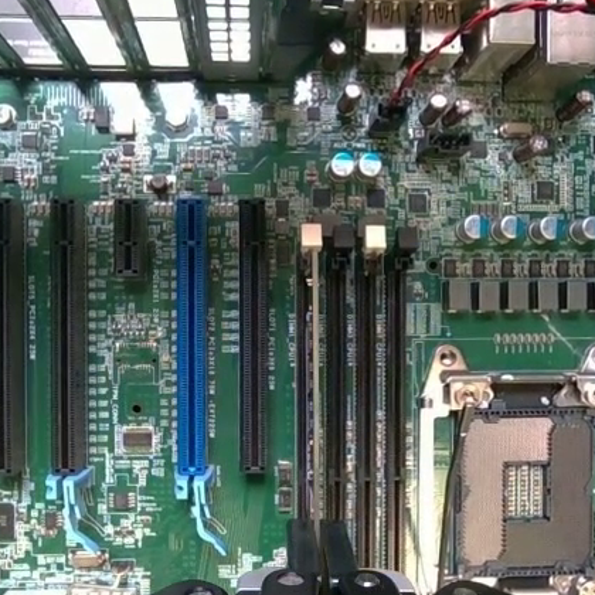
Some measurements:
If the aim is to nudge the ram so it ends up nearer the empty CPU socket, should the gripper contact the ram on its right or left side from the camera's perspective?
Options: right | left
left
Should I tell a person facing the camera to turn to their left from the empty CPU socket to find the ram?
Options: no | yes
no
